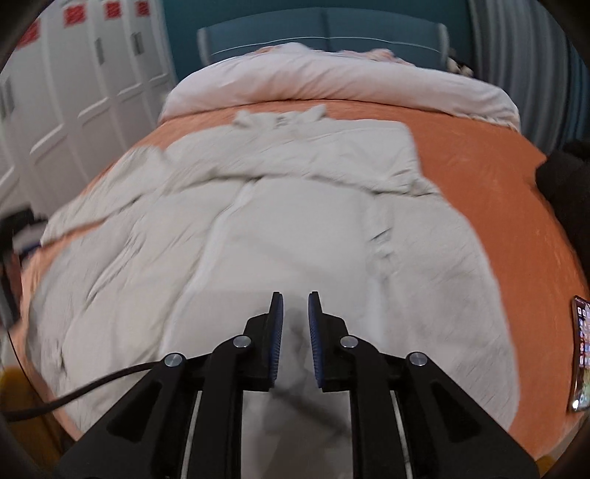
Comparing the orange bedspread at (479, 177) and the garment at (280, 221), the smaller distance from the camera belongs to the garment.
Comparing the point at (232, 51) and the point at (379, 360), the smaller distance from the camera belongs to the point at (379, 360).
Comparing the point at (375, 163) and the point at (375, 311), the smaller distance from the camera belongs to the point at (375, 311).
